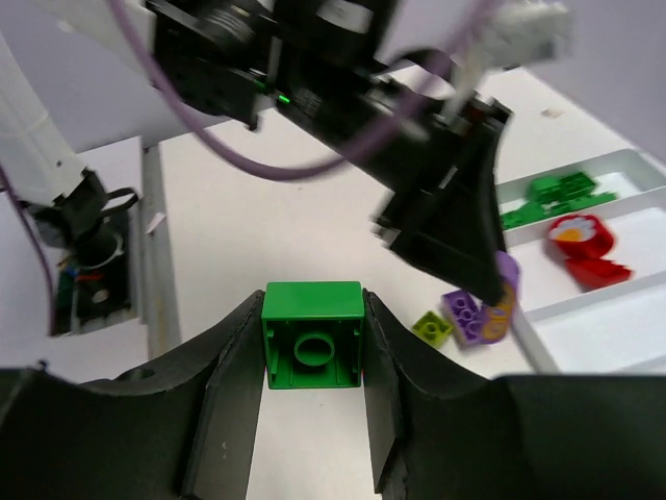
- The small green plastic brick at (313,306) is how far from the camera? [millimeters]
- About 127 mm.
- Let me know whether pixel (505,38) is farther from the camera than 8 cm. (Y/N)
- Y.
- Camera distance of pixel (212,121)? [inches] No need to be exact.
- About 31 in.
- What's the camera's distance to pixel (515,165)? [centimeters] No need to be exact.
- The camera is 61 cm from pixel (515,165).
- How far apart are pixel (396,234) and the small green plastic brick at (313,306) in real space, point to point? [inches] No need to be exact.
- approx 6 in
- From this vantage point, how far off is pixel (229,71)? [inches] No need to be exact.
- Pixel (229,71) sits about 10 in away.
